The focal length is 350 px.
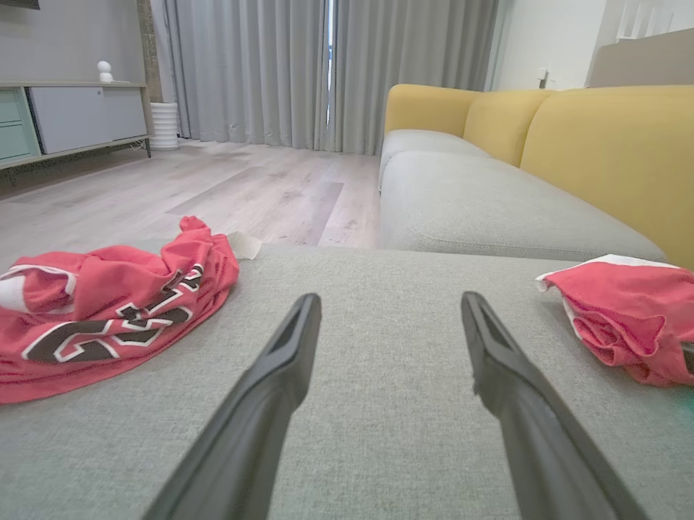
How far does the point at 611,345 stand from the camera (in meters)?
0.24

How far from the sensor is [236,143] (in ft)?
12.29

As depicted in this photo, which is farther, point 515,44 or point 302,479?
point 515,44

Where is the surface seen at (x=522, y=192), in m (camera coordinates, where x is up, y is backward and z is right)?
(0.175, -0.866, 0.450)

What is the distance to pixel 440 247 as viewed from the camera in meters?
0.64

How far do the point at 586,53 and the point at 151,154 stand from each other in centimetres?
295.4

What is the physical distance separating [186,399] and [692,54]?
161.9 centimetres

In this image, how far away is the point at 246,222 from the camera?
5.354 ft

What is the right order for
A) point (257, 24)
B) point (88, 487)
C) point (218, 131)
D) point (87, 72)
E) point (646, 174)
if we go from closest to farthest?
point (88, 487)
point (646, 174)
point (87, 72)
point (257, 24)
point (218, 131)

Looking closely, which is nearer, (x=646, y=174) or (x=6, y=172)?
(x=646, y=174)

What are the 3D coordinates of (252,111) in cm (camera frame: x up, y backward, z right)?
(145.2, -362.6, -90.8)

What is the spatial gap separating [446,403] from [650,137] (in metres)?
0.96

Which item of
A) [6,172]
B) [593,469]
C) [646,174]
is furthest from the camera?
[6,172]

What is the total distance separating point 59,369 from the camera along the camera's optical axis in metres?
0.23

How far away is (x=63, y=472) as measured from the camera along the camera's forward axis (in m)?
0.19

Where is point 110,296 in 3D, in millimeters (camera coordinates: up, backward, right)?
(-25, -256, -160)

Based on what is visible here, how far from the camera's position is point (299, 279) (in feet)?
1.22

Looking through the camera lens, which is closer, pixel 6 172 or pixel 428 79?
pixel 6 172

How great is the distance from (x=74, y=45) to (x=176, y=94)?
46.86 inches

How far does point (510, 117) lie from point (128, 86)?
2.38m

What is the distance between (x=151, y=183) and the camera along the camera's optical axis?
214.4cm

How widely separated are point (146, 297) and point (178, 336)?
0.131 feet

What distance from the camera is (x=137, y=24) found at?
2927 millimetres
